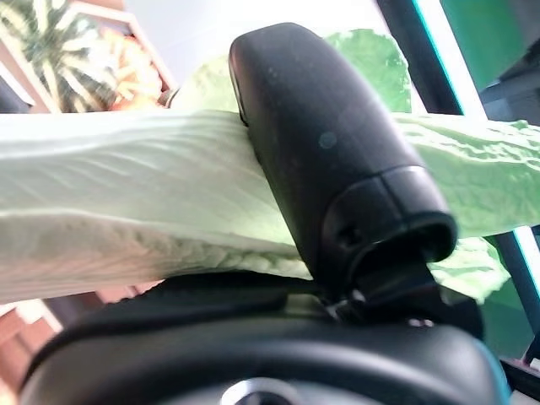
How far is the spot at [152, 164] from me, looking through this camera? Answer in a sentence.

Along the camera's viewing axis, the spot at [152, 164] is 8.2 cm out.

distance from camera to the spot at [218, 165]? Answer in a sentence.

The spot at [218, 165] has a depth from the camera of 8.5 cm.

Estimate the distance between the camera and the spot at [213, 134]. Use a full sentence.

The distance between the camera and the spot at [213, 134] comes out to 8.6 cm.

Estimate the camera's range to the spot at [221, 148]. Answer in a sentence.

The spot at [221, 148] has a depth from the camera of 8.6 cm.

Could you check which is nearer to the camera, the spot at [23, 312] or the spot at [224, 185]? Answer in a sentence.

In the depth comparison of the spot at [23, 312] and the spot at [224, 185], the closer one is the spot at [224, 185].

